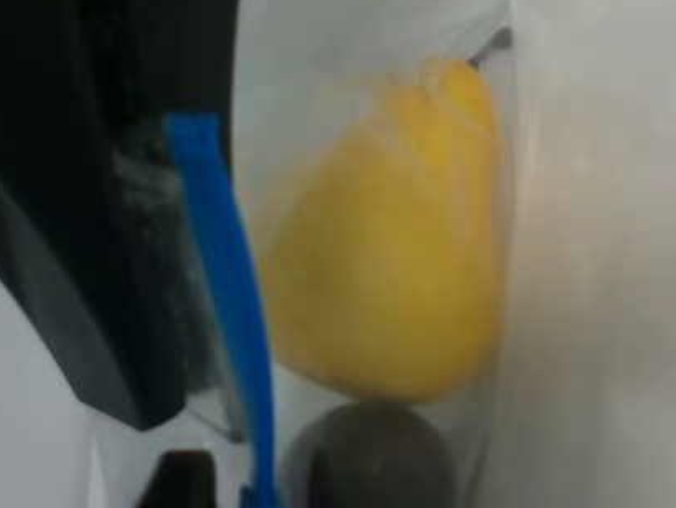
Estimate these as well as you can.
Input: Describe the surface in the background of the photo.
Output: a plain, pale whitish surface
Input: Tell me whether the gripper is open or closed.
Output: It isn't clear from this view whether the gripper is open or closed.
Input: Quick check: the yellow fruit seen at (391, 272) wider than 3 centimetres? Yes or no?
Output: yes
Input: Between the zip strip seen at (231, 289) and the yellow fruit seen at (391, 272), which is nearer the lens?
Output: the zip strip
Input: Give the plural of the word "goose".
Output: geese
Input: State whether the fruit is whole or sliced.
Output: whole
